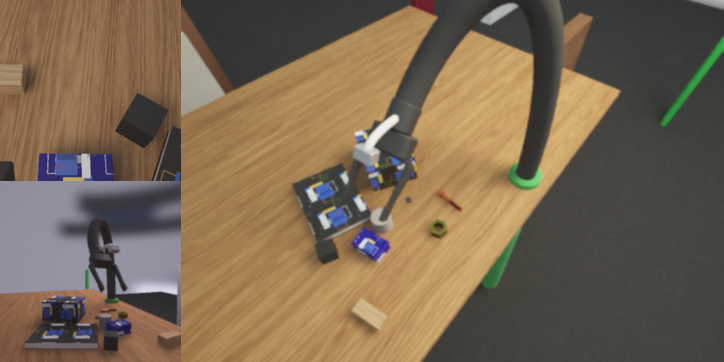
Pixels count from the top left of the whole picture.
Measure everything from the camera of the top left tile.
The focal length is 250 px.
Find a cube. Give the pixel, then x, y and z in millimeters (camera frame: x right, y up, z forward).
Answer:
[142,120], at (52, -31, 259)

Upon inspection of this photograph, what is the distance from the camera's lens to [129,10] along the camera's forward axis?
0.39m

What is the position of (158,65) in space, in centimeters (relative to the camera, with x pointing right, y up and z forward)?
(8.9, 3.3, 34.2)

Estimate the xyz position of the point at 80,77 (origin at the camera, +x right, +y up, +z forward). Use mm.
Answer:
(-13, 16, 321)

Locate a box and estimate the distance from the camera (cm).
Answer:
(75, 180), 22.6 cm

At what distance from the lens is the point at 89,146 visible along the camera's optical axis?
27.8cm

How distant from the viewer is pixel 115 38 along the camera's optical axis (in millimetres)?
358

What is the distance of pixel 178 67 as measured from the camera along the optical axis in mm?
343

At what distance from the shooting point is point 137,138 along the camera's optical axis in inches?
10.75

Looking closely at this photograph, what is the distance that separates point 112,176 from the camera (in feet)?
0.76

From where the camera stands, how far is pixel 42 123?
0.935 ft

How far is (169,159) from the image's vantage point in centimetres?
26.3
